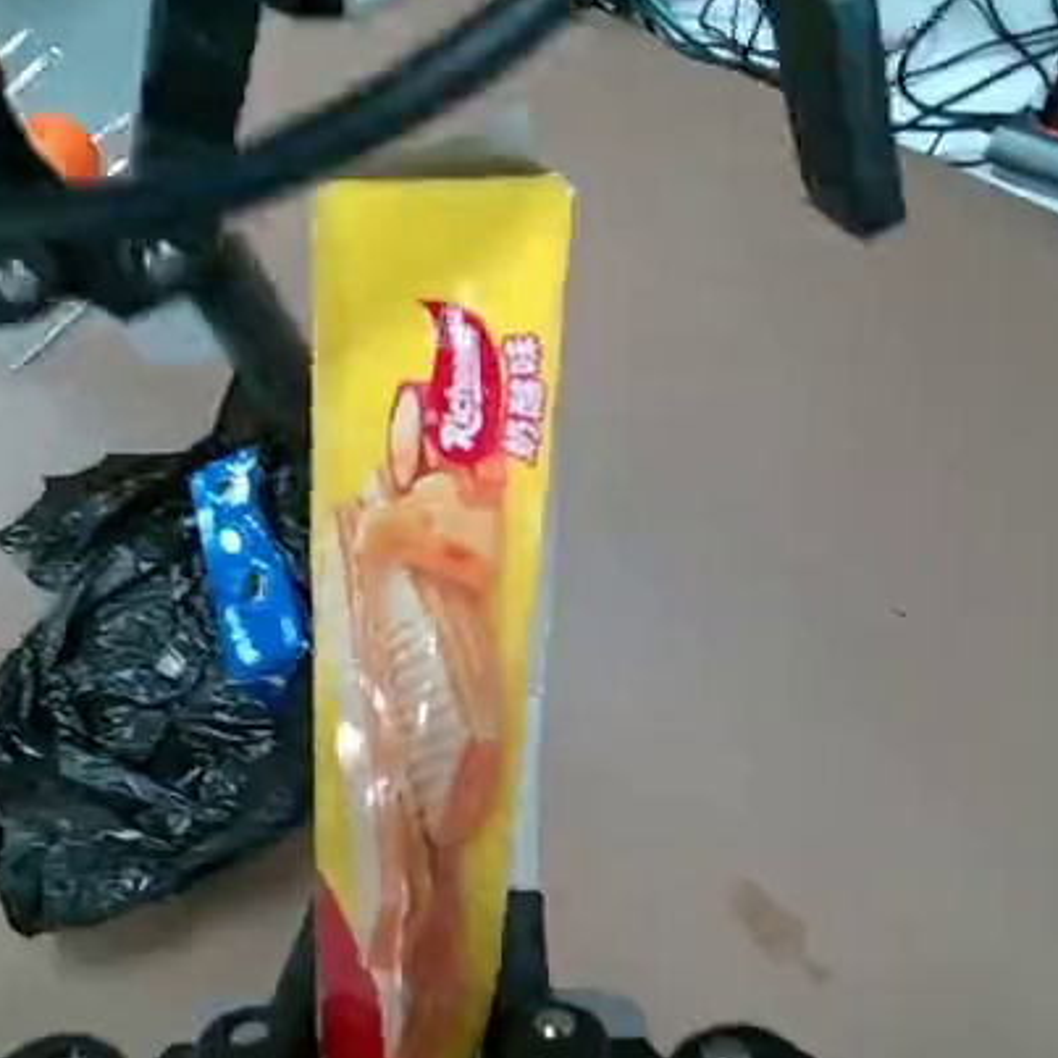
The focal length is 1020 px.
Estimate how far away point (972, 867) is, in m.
0.520
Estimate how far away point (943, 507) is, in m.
0.613
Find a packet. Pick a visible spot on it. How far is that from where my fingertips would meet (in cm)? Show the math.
Where the fingertips would meet: pixel (433, 935), depth: about 15.6 cm
Packet: pixel (442, 271), depth: about 10.9 cm
Forward = object depth - fingertip depth = 10.9 - 15.6 = -4.7 cm
Right of the fingertips: about 0.3 cm
Down from the fingertips: about -8.8 cm
Distance = sqrt(forward^2 + right^2 + down^2) = sqrt((-4.7)^2 + 0.3^2 + (-8.8)^2) = 10.0 cm
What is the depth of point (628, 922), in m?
0.559
